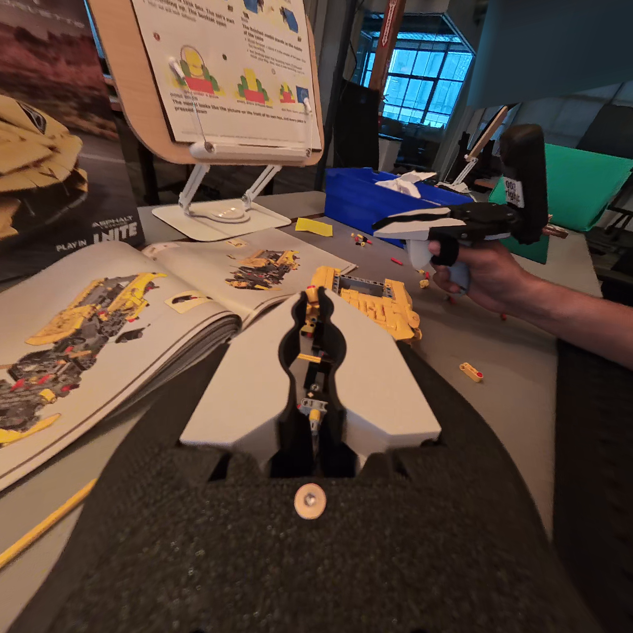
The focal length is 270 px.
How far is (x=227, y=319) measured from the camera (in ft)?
0.794

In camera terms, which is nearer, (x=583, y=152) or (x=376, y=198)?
(x=376, y=198)

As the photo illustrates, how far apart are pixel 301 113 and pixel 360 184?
0.169 metres

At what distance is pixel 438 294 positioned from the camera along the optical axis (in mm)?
426

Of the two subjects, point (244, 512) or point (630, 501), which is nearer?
point (244, 512)

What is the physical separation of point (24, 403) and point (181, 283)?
141 mm

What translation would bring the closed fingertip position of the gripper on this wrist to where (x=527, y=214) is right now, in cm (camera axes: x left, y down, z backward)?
(-23.5, -9.9, -14.3)

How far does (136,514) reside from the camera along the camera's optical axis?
51 millimetres

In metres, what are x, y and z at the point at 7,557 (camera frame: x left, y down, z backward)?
(0.145, 0.113, -0.125)

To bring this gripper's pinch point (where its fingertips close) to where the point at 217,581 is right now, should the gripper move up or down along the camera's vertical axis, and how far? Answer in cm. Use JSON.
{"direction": "down", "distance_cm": 5.5}

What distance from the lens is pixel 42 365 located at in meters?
0.203

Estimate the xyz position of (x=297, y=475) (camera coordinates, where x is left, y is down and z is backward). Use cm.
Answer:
(1.3, 10.5, -17.6)

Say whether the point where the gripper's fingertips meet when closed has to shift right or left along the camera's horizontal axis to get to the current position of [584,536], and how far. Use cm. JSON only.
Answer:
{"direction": "right", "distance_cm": 16.7}

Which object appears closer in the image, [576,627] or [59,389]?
[576,627]

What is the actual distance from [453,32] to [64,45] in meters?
7.008

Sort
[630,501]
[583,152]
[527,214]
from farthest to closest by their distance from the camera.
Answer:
[583,152], [527,214], [630,501]

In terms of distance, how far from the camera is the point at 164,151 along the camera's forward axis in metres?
0.321

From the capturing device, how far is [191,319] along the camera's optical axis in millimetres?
225

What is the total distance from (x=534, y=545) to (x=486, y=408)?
246 mm

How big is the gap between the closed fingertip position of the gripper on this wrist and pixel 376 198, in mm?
471

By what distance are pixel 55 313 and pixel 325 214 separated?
0.542 m

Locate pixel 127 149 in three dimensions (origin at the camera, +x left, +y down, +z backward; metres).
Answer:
(1.970, -1.737, -2.763)

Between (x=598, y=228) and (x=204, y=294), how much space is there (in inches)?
286.72

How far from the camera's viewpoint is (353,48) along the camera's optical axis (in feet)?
16.065

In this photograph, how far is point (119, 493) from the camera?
5.4 centimetres

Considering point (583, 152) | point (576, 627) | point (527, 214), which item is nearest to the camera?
point (576, 627)

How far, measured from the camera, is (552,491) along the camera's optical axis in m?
0.201
